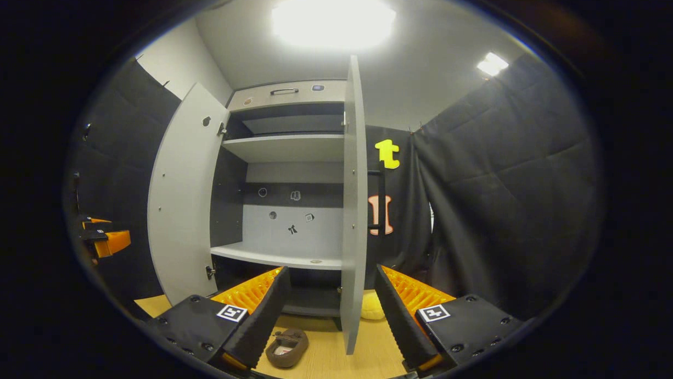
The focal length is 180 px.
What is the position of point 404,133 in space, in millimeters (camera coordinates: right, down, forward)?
(593, -556, 1386)

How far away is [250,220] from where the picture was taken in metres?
0.746

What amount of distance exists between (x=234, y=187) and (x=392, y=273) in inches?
29.30

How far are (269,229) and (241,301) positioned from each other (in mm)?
721

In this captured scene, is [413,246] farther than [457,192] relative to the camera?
Yes

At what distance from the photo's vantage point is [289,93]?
1.920 feet

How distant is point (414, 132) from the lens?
1358 mm

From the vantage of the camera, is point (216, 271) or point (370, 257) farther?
point (370, 257)

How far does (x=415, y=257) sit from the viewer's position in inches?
41.93

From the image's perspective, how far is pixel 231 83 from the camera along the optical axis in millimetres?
553

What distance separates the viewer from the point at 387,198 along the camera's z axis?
1.222 metres

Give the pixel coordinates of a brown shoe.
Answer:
[286,346]

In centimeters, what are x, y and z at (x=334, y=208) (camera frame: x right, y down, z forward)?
(-0.8, 9.5, 76.6)

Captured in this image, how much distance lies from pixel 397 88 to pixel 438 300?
172.1cm

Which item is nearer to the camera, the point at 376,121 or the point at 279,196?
the point at 279,196

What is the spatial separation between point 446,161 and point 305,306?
114.9 cm

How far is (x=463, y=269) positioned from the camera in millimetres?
669

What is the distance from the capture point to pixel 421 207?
44.69 inches
